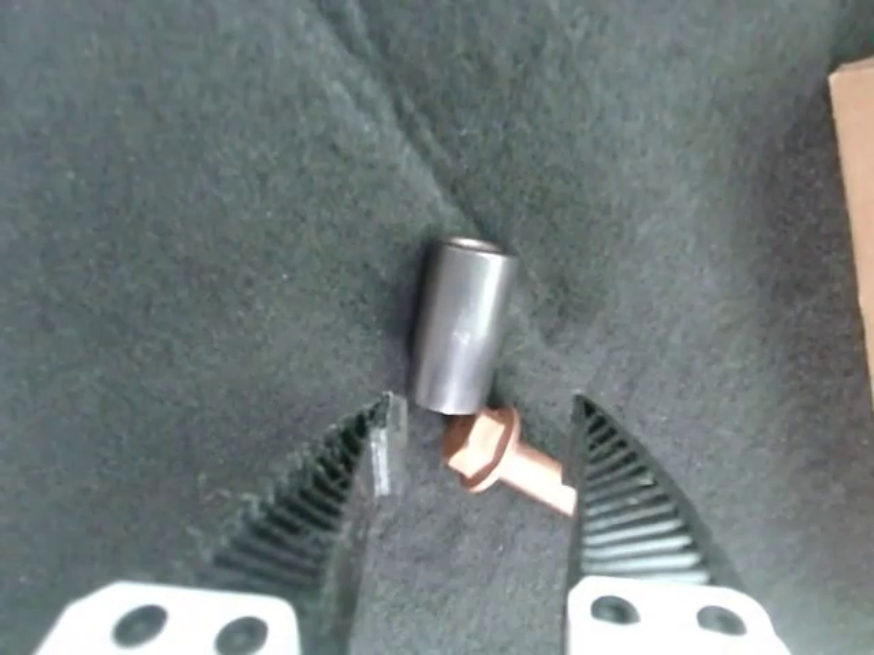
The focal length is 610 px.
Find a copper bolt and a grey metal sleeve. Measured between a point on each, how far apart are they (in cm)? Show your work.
Copper bolt: pixel (504, 463), depth: about 14.7 cm
Grey metal sleeve: pixel (464, 326), depth: about 13.9 cm
Offset in the image plane: about 3.4 cm
Depth offset = 14.7 - 13.9 = 0.8 cm
Total distance = sqrt(offset in the image plane^2 + depth offset^2) = sqrt(3.4^2 + 0.8^2) = 3.5 cm
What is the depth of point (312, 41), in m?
0.133
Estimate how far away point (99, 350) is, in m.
0.146
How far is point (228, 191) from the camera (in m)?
0.140
